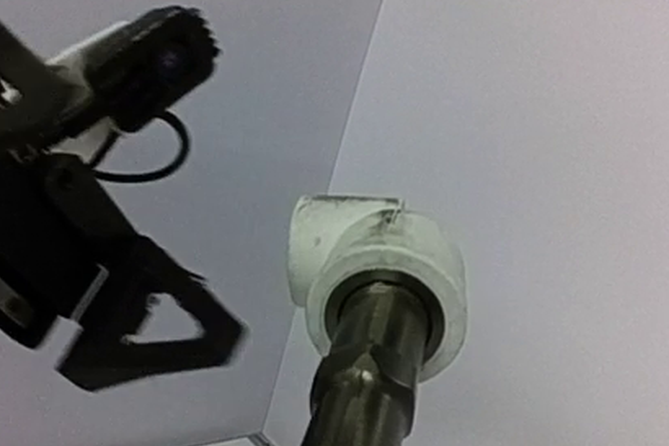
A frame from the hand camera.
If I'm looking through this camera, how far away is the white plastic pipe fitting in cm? It's roughly 14.1 centimeters from the lens.
